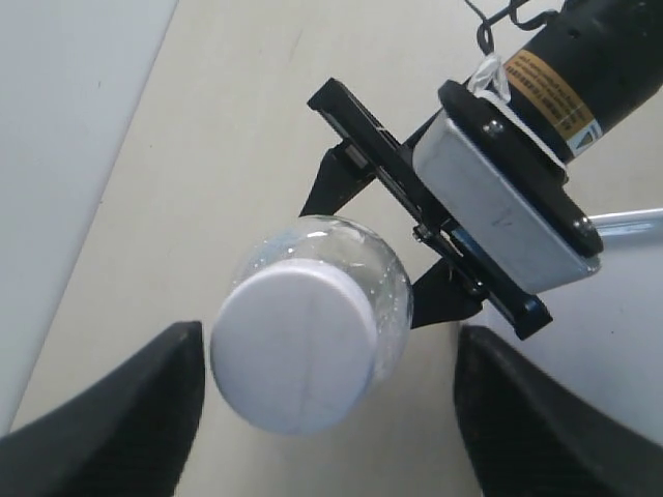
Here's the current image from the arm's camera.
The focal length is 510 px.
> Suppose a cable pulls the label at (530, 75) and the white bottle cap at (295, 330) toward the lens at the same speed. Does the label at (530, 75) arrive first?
No.
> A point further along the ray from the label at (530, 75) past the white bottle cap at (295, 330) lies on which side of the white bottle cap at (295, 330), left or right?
Left.
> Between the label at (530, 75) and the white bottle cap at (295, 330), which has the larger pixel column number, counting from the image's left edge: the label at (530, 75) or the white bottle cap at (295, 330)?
The label.
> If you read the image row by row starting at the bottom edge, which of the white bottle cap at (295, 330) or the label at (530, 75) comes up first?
The white bottle cap.
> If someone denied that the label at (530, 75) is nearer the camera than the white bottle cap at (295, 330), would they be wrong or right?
Right.
